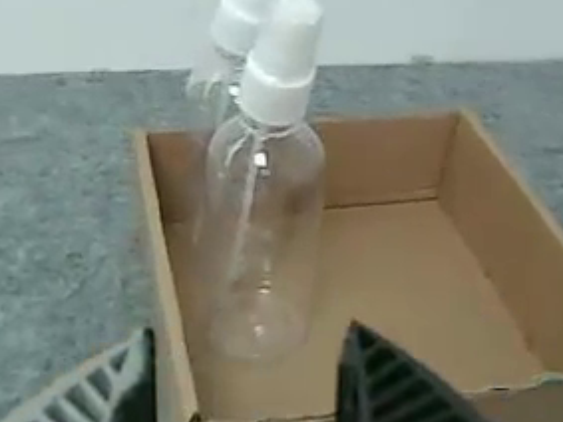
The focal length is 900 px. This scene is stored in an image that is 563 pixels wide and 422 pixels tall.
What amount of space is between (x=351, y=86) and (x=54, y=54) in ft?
0.558

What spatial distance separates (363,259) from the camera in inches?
15.79

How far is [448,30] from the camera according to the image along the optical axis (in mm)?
548

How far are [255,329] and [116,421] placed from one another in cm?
24.6

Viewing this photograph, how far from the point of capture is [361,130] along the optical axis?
1.344ft

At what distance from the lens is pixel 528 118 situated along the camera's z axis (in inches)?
19.18

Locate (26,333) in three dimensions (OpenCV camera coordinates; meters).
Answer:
(-0.099, 0.048, 0.347)

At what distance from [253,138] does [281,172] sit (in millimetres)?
16

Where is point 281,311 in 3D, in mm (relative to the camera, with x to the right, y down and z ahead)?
(0, 39, 351)

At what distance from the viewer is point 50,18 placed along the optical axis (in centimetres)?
49.6

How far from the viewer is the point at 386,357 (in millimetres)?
121

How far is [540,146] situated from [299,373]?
0.200m

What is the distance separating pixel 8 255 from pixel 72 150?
0.247 ft

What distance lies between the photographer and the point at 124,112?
454 millimetres

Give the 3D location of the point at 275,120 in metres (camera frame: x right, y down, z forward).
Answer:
(-0.002, -0.030, 0.296)

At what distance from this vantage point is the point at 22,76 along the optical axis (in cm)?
49.7

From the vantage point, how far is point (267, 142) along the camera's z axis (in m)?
0.304
